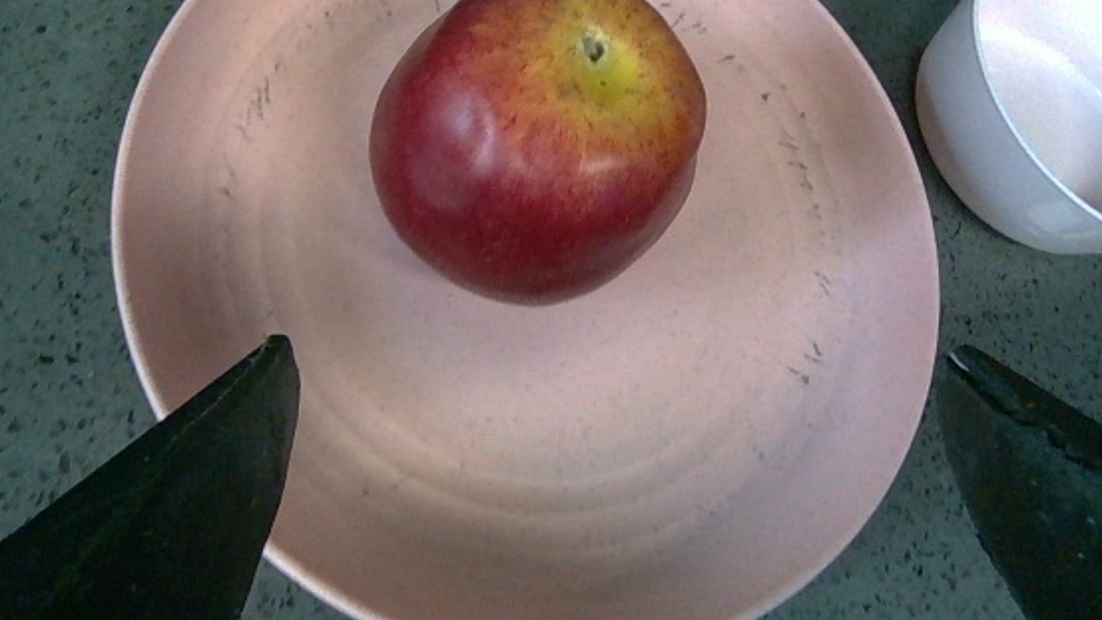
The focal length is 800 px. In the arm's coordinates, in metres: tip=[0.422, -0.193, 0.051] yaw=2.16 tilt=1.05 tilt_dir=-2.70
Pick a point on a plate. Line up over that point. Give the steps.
Plate: at (594, 479)
Spot straight below the gripper: (446, 498)
Offset right in the image: about 0.038 m
Offset up in the image: about 0.007 m
Image right, in the arm's axes = (cos(yaw), sin(yaw)) = (cos(2.16), sin(2.16)) = (-0.556, 0.831)
Image up, in the arm's axes = (-sin(yaw), cos(yaw)) = (-0.831, -0.556)
Move = offset right * image right + offset up * image up = 0.038 * (-0.556, 0.831) + 0.007 * (-0.831, -0.556) = (-0.027, 0.028) m
New position = tip + move = (0.422, -0.193) + (-0.027, 0.028) = (0.395, -0.165) m
Length of the move = sqrt((-0.027)^2 + 0.028^2) = 0.039 m
Lined up to begin with (within 0.02 m)? 0.039 >= 0.02, so no
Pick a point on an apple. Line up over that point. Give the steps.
Apple: at (537, 122)
Spot straight below the gripper: (446, 498)
Offset right in the image: about 0.001 m
Offset up in the image: about 0.064 m
Image right, in the arm's axes = (cos(yaw), sin(yaw)) = (cos(2.16), sin(2.16)) = (-0.556, 0.831)
Image up, in the arm's axes = (-sin(yaw), cos(yaw)) = (-0.831, -0.556)
Move = offset right * image right + offset up * image up = 0.001 * (-0.556, 0.831) + 0.064 * (-0.831, -0.556) = (-0.054, -0.035) m
New position = tip + move = (0.422, -0.193) + (-0.054, -0.035) = (0.368, -0.228) m
Length of the move = sqrt((-0.054)^2 + (-0.035)^2) = 0.064 m
Lined up to begin with (within 0.02 m)? 0.064 >= 0.02, so no
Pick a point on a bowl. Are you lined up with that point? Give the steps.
Bowl: at (1047, 76)
Spot straight below the gripper: (446, 498)
Offset right in the image: about 0.222 m
Offset up in the image: about 0.166 m
Image right, in the arm's axes = (cos(yaw), sin(yaw)) = (cos(2.16), sin(2.16)) = (-0.556, 0.831)
Image up, in the arm's axes = (-sin(yaw), cos(yaw)) = (-0.831, -0.556)
Move = offset right * image right + offset up * image up = 0.222 * (-0.556, 0.831) + 0.166 * (-0.831, -0.556) = (-0.261, 0.092) m
New position = tip + move = (0.422, -0.193) + (-0.261, 0.092) = (0.161, -0.101) m
Length of the move = sqrt((-0.261)^2 + 0.092^2) = 0.277 m
Lined up (within 0.02 m)? 0.277 >= 0.02, so no
